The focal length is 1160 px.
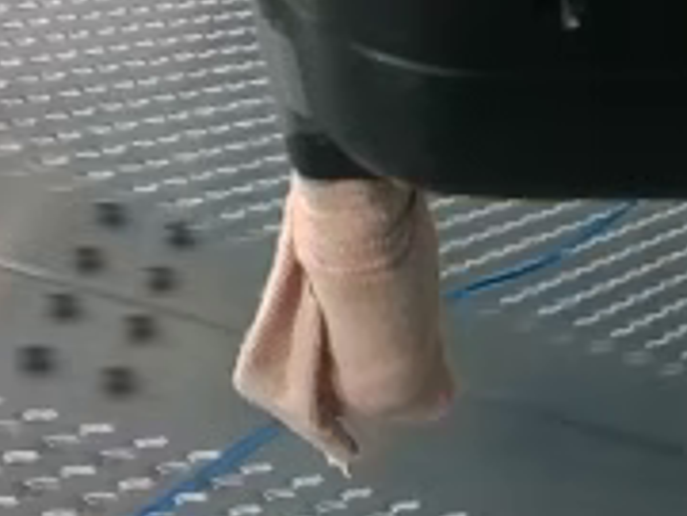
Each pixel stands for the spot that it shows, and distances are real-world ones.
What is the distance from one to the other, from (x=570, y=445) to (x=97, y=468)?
20.0 cm

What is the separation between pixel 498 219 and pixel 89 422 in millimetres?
251

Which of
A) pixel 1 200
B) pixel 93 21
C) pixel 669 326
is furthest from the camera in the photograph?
pixel 93 21

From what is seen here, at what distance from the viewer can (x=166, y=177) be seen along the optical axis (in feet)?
1.86

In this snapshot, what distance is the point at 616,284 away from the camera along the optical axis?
23.65 inches

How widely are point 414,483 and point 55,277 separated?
17.0cm

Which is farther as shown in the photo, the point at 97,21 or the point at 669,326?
the point at 97,21

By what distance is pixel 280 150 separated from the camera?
0.61 m

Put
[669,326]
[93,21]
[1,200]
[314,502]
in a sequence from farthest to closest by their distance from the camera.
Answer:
[93,21] → [669,326] → [1,200] → [314,502]

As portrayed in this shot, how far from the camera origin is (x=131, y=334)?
19.29 inches

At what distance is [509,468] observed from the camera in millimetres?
488

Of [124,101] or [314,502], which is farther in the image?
[124,101]

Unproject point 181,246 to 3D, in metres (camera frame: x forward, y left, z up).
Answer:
(0.536, 0.071, 0.005)

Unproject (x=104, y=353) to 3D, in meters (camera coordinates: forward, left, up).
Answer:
(0.480, 0.093, -0.038)

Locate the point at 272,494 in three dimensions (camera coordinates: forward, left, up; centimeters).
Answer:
(44.9, 2.7, -9.0)

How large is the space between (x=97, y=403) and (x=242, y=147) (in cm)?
18.3

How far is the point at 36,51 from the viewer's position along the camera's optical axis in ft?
2.01

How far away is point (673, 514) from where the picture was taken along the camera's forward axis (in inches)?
19.37

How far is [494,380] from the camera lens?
52.5 centimetres

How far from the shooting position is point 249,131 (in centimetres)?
61.1

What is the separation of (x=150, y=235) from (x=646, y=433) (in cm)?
24.3

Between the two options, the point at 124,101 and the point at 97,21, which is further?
the point at 97,21

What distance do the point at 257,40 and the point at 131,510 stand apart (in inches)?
12.77
